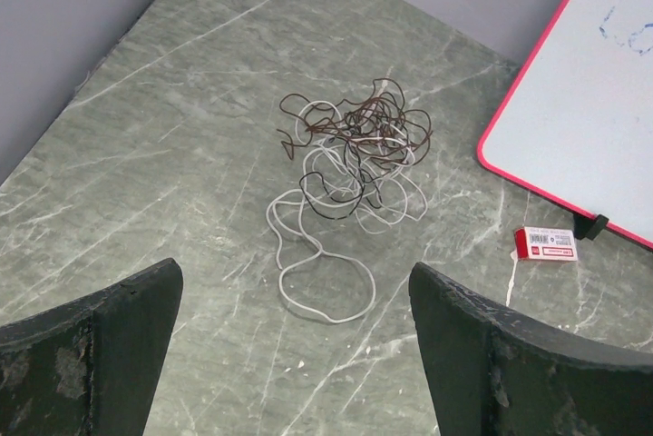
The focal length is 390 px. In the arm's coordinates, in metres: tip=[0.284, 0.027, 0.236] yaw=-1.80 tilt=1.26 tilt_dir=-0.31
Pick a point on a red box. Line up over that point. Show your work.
Red box: at (546, 244)
Where the gripper would land: (239, 326)
Gap right in the picture ≈ 0.341 m
Gap up in the picture ≈ 0.102 m
Picture right, in the arm's axes = (cos(yaw), sin(yaw)) = (cos(-1.80), sin(-1.80)) = (-0.227, -0.974)
Picture up, in the arm's axes = (-sin(yaw), cos(yaw)) = (0.974, -0.227)
Move = gap right × picture right + gap up × picture up = 0.341 × (-0.227, -0.974) + 0.102 × (0.974, -0.227) = (0.022, -0.355) m
New position = tip + move = (0.284, 0.027) + (0.022, -0.355) = (0.306, -0.328) m
Length of the move = √(0.022² + (-0.355)²) = 0.356 m
Lined up before the move (within 0.02 m)? 0.356 ≥ 0.02, so no
